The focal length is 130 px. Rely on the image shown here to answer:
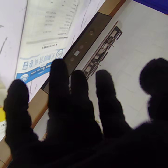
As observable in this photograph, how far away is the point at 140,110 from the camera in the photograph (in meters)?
0.582

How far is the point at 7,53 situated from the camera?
23.9 cm

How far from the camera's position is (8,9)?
194 mm

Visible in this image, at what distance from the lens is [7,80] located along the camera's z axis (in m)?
0.279
